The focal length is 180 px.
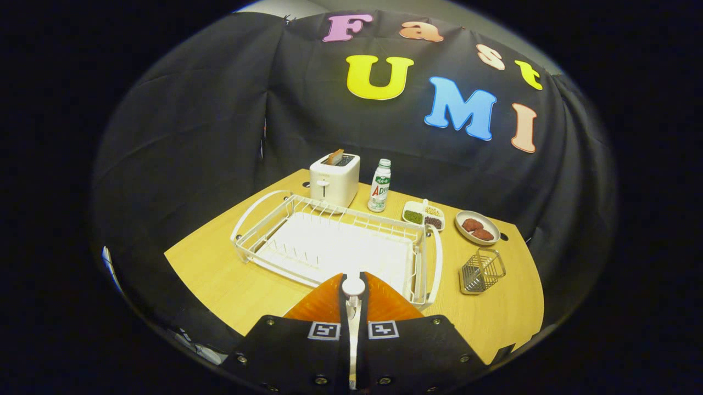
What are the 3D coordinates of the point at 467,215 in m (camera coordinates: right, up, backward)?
(0.436, -0.048, -0.614)

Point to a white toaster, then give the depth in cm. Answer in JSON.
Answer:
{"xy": [334, 178], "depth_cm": 49.2}

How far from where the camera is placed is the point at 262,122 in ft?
2.736

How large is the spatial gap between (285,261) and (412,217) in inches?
16.31

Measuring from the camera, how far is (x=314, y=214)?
0.542m

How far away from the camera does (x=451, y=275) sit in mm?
363

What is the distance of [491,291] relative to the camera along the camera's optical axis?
0.966 ft

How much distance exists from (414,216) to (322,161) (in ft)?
1.221

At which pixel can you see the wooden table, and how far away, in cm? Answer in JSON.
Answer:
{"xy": [219, 274], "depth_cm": 29.1}

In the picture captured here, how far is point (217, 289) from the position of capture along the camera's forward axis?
0.819 ft

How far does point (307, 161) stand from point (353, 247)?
683mm

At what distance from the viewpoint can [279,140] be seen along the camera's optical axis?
0.905 m

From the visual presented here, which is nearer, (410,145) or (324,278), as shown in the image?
(324,278)

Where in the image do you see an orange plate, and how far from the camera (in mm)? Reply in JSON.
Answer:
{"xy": [321, 306], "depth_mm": 89}

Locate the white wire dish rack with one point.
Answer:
[329,247]

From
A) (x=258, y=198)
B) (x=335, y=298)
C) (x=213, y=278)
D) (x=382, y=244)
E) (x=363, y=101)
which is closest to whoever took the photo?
(x=335, y=298)

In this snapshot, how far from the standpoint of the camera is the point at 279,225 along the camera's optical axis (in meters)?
0.478

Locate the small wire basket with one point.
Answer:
(481,271)

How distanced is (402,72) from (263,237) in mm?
954

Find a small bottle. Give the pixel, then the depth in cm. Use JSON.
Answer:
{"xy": [379, 187], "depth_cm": 55.2}

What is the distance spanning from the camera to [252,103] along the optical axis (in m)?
0.706

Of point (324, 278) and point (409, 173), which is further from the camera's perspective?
point (409, 173)

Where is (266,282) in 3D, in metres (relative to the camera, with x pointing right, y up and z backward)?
(-0.187, -0.184, -0.306)
